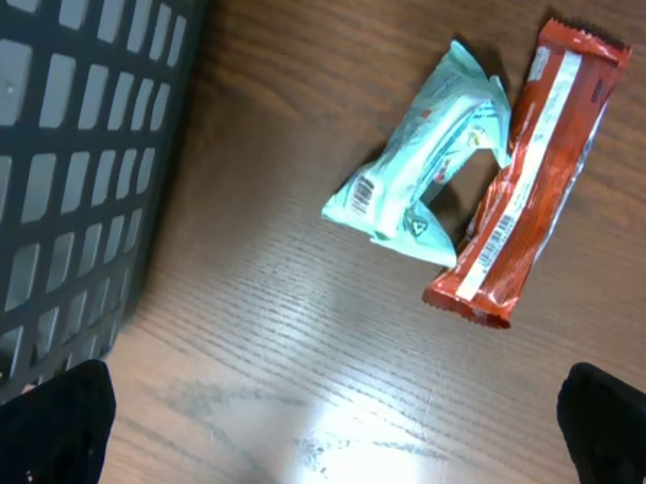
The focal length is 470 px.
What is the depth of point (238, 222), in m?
0.314
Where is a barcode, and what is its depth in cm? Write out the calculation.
Pixel: (497, 239)
Endpoints: (482, 267), (511, 215)
Size in the image = sqrt((511 - 482)^2 + (267 - 215)^2) = 60 px
Physical size ≈ 3.3 cm
Depth = focal length * physical size / size in the image = 470 * 3.3 / 60 = 25.9 cm
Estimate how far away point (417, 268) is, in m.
0.300
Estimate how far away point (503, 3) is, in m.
0.270
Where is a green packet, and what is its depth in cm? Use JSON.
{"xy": [455, 121], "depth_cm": 23.9}
